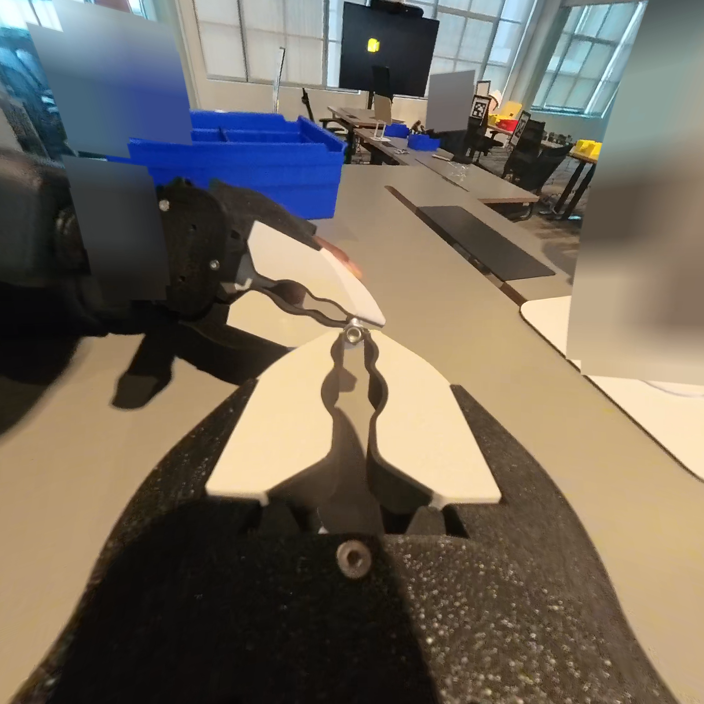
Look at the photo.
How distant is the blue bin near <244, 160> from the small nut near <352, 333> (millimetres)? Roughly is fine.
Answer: Just about 341 mm.
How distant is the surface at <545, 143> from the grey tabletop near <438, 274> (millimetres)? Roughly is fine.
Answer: Just about 4883 mm.
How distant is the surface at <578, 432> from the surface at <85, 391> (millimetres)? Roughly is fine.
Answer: Just about 372 mm.
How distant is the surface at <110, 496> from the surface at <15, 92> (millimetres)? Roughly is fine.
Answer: Just about 4790 mm.
